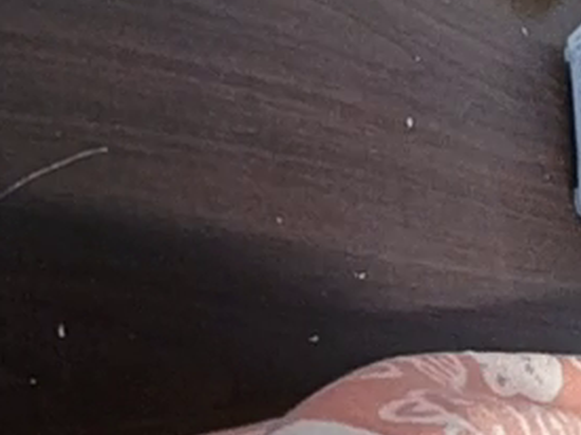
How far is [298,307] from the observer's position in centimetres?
31.9

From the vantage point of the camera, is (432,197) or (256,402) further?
(432,197)

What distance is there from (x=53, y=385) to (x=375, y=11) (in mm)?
302

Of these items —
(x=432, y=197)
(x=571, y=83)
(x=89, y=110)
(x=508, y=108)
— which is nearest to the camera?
(x=89, y=110)

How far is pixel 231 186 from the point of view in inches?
12.37

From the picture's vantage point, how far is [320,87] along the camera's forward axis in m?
0.37

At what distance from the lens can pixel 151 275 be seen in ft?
0.90

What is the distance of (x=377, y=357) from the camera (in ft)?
1.13

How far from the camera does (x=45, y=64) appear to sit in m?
0.27

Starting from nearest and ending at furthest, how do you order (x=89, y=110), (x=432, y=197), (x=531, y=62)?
(x=89, y=110), (x=432, y=197), (x=531, y=62)

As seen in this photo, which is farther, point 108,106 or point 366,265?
point 366,265

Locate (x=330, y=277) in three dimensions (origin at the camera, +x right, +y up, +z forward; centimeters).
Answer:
(1.9, -2.8, 33.8)

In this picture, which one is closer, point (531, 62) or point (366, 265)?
point (366, 265)

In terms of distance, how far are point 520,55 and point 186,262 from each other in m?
0.38

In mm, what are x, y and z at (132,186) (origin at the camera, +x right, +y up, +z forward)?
(-63, 13, 280)

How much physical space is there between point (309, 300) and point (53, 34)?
0.16m

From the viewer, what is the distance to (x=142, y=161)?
0.29 meters

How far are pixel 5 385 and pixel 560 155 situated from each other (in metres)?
0.46

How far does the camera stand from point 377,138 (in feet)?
1.29

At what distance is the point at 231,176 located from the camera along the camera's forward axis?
31.6 cm

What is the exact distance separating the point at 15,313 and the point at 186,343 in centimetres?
7.2

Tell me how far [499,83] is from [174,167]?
1.001 feet

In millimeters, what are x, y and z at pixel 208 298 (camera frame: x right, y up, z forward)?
(-34, -33, 289)
